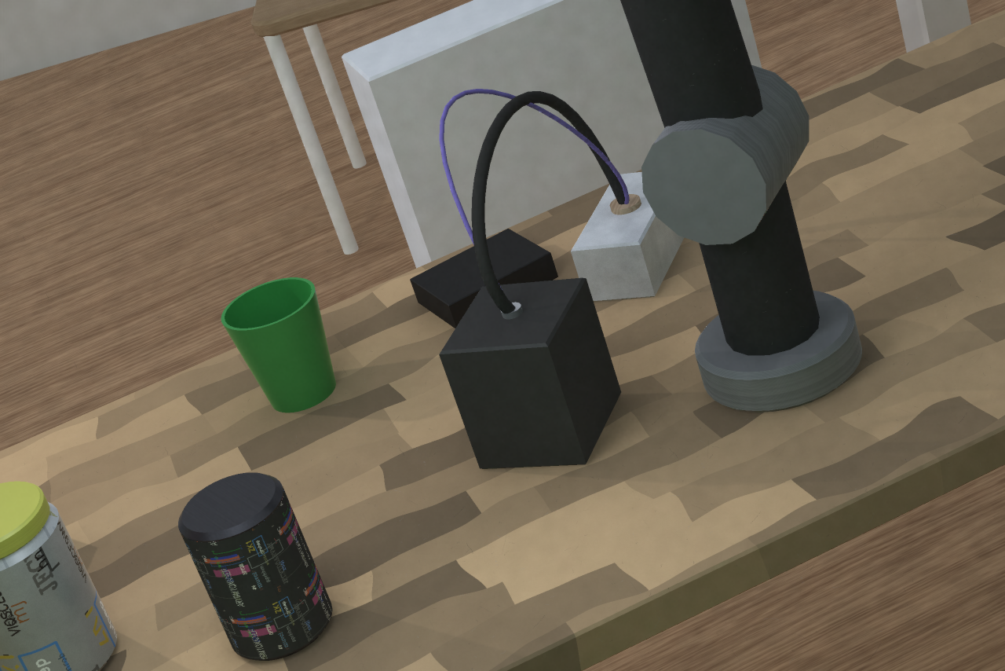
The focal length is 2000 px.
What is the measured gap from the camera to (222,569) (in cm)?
131.5

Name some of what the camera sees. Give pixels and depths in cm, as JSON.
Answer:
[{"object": "can", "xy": [256, 566], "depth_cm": 131.5}, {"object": "cup", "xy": [283, 342], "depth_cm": 160.4}]

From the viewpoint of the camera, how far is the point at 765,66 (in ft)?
12.43

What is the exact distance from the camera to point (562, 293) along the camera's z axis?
145.8 cm

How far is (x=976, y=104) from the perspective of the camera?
1.77 meters

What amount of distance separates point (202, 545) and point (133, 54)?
384.1cm

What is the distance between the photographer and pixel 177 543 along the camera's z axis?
4.994 feet

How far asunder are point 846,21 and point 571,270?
2.29 metres

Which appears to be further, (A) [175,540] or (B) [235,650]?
(A) [175,540]

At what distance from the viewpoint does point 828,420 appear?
140.9cm

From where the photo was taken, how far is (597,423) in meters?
1.47

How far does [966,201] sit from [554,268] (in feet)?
1.14

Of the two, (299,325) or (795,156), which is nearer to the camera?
(795,156)

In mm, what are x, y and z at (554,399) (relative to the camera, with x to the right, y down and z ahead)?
(37, 46, 1425)

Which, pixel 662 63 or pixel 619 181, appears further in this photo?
pixel 619 181

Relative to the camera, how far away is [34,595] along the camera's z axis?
4.430ft

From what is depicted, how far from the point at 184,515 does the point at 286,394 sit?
1.024 ft

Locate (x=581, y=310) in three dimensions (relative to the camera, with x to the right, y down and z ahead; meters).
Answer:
(0.058, -0.018, 1.460)
